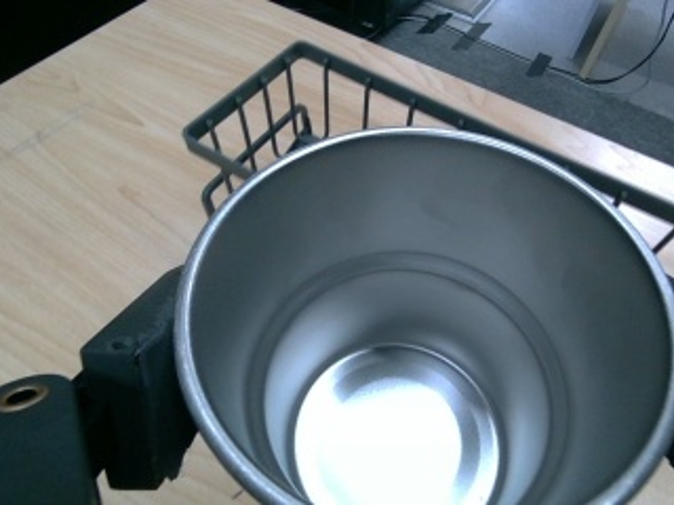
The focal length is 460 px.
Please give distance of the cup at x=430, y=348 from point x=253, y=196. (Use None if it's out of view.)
6.2 cm
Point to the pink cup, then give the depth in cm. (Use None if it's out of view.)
None
